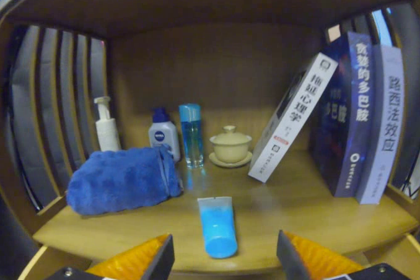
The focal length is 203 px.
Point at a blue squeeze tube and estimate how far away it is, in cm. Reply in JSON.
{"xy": [217, 226], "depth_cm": 17.8}
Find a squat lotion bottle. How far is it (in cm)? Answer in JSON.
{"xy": [163, 134], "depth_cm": 39.9}
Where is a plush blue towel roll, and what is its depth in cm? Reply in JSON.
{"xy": [122, 180], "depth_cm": 23.9}
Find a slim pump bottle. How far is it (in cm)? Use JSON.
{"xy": [107, 125], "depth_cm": 35.6}
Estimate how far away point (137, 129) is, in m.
0.46
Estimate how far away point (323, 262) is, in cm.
9.2
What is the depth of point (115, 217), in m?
0.24
